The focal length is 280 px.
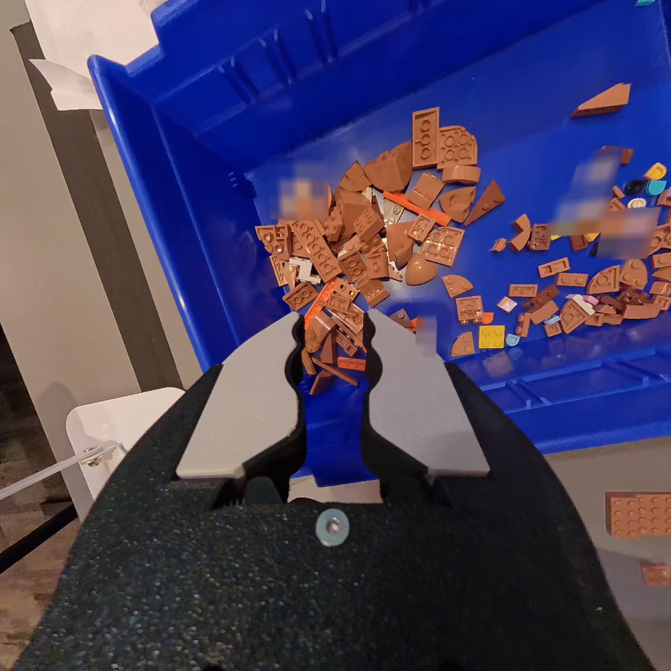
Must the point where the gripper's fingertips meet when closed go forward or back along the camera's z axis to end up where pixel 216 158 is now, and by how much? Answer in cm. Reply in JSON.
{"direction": "forward", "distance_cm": 3.9}

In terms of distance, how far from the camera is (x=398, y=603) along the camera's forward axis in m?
0.04

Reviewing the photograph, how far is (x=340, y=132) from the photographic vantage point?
196 mm

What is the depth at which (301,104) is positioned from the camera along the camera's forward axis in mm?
169

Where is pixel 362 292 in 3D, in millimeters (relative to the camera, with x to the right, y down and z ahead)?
(20, -31, 207)

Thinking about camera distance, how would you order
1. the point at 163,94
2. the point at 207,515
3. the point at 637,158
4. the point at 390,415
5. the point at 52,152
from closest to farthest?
the point at 207,515, the point at 390,415, the point at 163,94, the point at 637,158, the point at 52,152

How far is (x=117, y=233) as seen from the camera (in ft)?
0.81

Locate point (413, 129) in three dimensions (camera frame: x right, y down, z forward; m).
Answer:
(0.050, -0.132, 0.181)

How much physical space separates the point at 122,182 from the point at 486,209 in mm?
288

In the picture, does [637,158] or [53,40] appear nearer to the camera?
[637,158]

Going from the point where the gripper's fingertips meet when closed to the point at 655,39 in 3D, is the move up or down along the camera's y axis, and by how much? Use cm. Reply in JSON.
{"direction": "up", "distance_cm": 15.4}

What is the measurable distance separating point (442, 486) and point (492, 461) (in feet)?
0.05

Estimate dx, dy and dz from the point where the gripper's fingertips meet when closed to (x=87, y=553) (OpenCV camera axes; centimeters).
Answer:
(-4.3, 4.8, -9.4)

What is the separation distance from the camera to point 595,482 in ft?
0.68

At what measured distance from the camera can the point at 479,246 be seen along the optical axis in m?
0.19

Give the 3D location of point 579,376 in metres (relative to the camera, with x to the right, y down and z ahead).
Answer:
(0.124, 0.021, 0.142)

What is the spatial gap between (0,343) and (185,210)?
6.904 feet

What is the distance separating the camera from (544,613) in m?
0.04

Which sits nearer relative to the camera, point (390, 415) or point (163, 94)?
point (390, 415)

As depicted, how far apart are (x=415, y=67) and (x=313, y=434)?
8.94 inches

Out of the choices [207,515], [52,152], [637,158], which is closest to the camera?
[207,515]

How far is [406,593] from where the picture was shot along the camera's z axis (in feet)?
0.14

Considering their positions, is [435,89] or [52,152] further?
[52,152]

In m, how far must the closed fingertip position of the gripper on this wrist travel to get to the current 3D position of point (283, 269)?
0.09

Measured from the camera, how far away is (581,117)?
168 millimetres

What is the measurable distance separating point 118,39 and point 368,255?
0.721 ft

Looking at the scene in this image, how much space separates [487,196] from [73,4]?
12.01 inches
